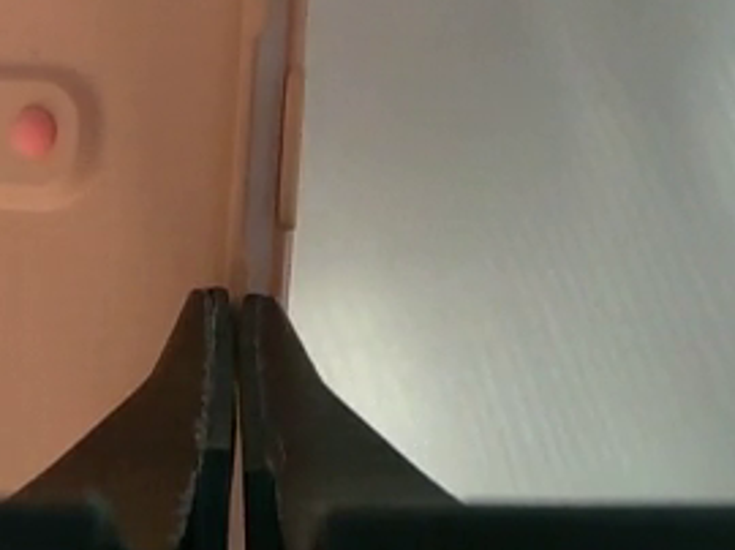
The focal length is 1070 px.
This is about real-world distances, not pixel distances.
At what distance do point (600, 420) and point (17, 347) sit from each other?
13.3cm

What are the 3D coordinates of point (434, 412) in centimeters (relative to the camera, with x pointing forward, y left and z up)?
(25.2, -1.5, -3.1)

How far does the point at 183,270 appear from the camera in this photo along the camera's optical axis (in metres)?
0.154

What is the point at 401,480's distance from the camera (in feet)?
0.281

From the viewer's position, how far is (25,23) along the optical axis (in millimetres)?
158

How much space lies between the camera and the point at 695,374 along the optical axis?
0.235 m

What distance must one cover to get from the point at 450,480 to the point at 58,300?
0.124 m

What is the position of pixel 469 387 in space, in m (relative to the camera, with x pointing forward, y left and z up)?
(0.248, -0.022, -0.025)

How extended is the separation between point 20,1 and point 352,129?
0.303 feet

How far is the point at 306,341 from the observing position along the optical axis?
0.254 meters

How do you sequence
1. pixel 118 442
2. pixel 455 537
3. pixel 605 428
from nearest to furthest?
pixel 455 537
pixel 118 442
pixel 605 428

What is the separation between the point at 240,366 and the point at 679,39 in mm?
136

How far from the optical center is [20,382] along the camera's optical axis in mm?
165

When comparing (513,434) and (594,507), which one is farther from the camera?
(513,434)

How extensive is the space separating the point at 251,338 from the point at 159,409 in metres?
0.025

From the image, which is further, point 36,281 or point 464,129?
point 464,129

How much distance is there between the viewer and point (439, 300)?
243 millimetres

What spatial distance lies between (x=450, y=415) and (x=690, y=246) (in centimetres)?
6.5

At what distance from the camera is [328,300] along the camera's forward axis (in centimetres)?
24.9

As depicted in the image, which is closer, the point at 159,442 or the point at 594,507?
the point at 594,507

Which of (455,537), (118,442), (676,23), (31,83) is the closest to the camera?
(455,537)

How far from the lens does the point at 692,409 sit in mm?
238

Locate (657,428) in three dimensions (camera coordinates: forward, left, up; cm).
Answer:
(24.1, -6.2, -3.3)
